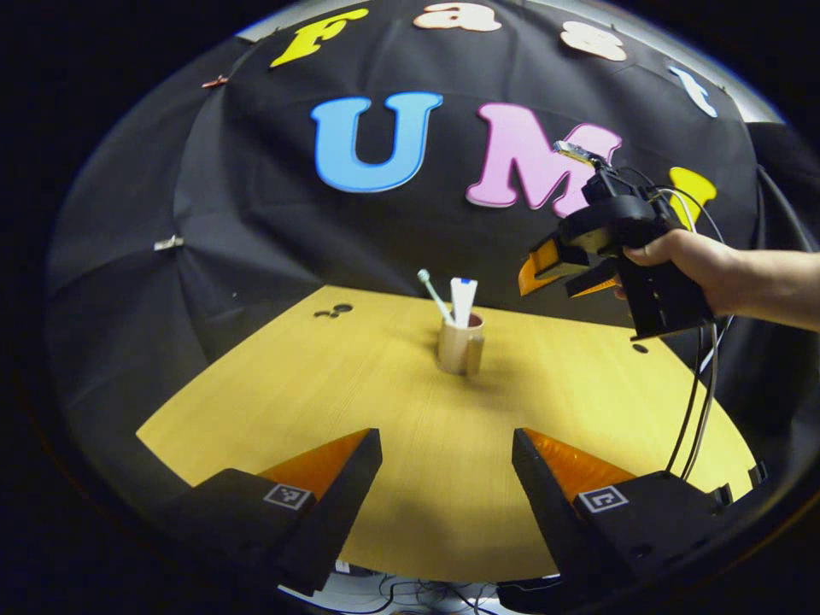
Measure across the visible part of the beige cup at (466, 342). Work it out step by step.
True size ~ 8.2 cm
Opposite edges: (437, 340), (482, 344)
Size in the image = sqrt((482 - 437)**2 + (344 - 340)**2) = 45 px
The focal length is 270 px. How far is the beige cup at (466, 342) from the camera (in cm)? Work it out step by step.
Distance = focal length * true size / size in the image = 270 * 8.2 / 45 = 49.2 cm
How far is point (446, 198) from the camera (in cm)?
59.3
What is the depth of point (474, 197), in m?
0.589
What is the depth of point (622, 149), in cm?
47.4
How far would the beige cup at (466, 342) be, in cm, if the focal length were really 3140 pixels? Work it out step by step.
Distance = focal length * true size / size in the image = 3140 * 8.2 / 45 = 572.2 cm
